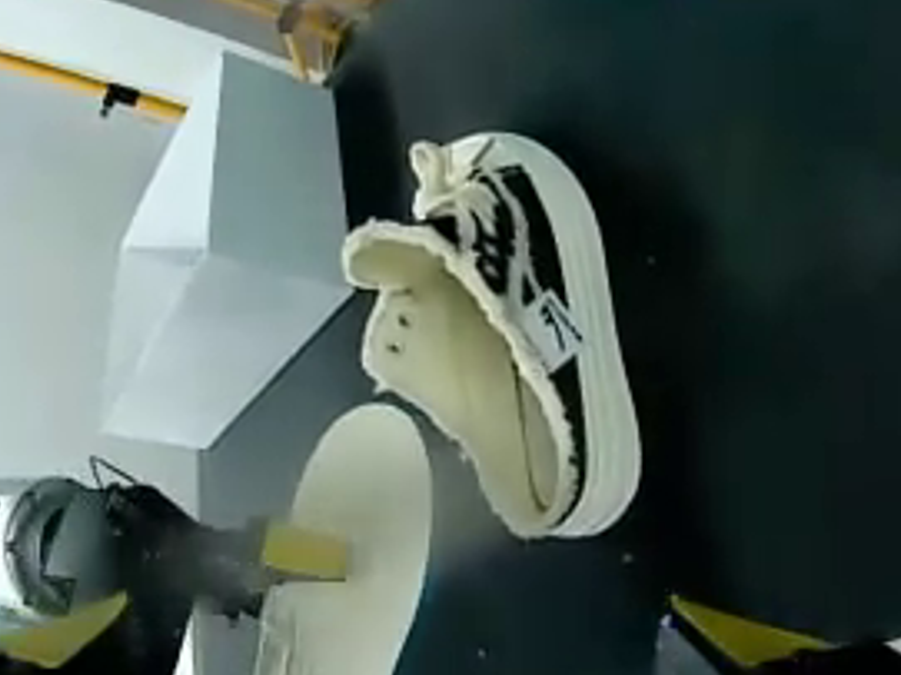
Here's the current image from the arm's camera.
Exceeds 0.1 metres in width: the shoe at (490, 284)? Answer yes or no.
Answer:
yes
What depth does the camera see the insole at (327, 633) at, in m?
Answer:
0.298
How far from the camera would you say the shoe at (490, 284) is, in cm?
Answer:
32.1
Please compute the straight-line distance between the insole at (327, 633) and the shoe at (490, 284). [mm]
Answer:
176
